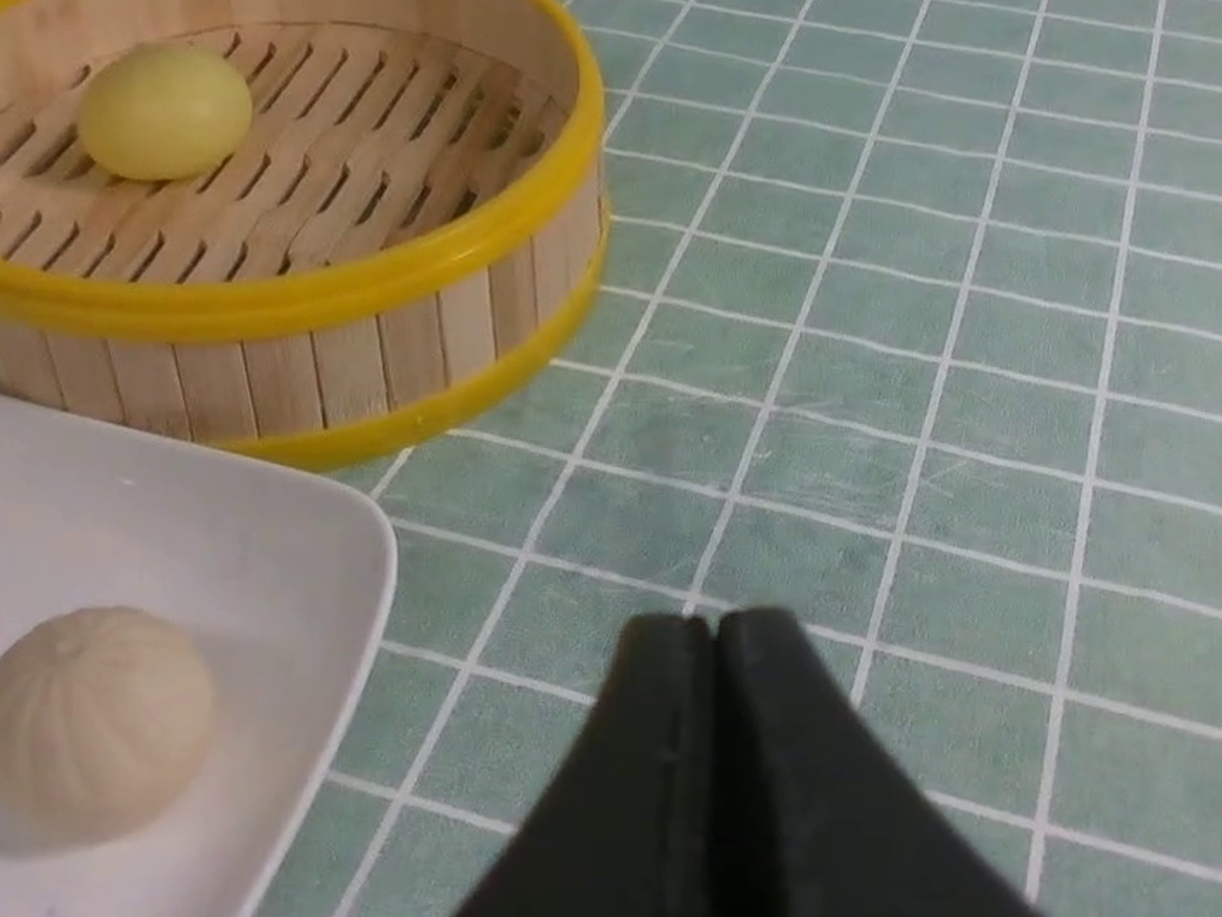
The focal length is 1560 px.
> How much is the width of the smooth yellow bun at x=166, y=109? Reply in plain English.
To fit around the smooth yellow bun at x=166, y=109, the fingers should spread 5.6cm.
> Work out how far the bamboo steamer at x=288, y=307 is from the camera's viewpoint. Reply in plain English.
Measured from the camera, the bamboo steamer at x=288, y=307 is 42.4cm away.
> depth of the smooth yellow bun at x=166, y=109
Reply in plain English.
From the lens, the smooth yellow bun at x=166, y=109 is about 51.5cm away.
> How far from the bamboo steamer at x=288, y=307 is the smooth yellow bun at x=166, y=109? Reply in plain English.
The actual distance between the smooth yellow bun at x=166, y=109 and the bamboo steamer at x=288, y=307 is close to 12.9cm.
